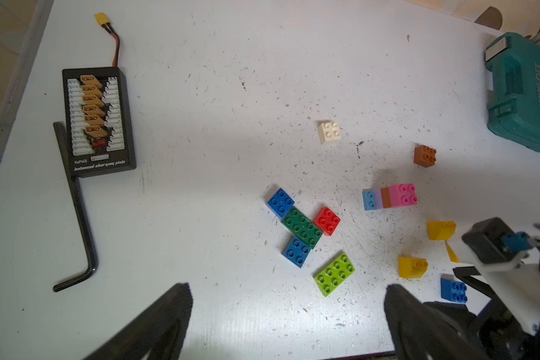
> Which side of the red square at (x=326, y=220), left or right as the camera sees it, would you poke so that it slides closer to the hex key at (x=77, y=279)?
Right.
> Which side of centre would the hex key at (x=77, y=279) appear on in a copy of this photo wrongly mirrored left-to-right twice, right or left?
Left.
